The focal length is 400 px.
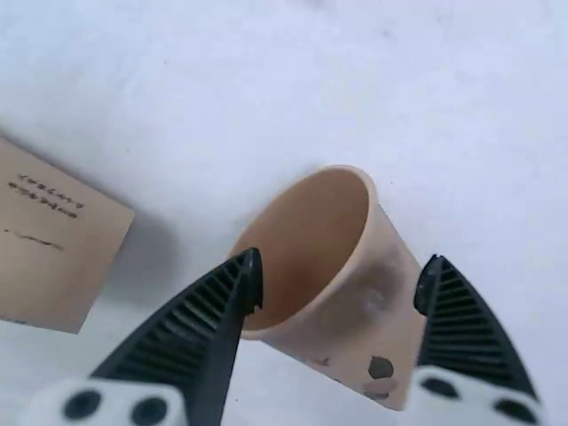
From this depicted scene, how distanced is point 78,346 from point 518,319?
0.233 meters

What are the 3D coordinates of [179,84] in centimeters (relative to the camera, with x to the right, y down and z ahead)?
(-4.7, -5.4, 16.8)

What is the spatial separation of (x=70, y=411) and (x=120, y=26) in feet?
0.472

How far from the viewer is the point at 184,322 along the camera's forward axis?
97mm

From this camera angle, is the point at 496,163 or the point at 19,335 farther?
the point at 19,335

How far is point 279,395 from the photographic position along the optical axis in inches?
9.09

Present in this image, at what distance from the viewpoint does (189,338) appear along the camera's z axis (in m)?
0.093

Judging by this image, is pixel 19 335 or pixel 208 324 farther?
pixel 19 335

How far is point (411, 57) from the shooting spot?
6.13 inches

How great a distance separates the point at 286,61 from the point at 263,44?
1.1 centimetres

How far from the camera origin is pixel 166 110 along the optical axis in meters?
0.172

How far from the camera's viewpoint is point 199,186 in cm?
18.5

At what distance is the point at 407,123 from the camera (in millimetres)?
166

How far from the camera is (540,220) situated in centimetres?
18.0

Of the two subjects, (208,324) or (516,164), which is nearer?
(208,324)

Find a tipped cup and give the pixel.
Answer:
(328, 249)

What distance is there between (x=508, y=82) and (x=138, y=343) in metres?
0.159

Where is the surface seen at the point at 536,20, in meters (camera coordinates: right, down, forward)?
(0.090, -0.071, 0.147)
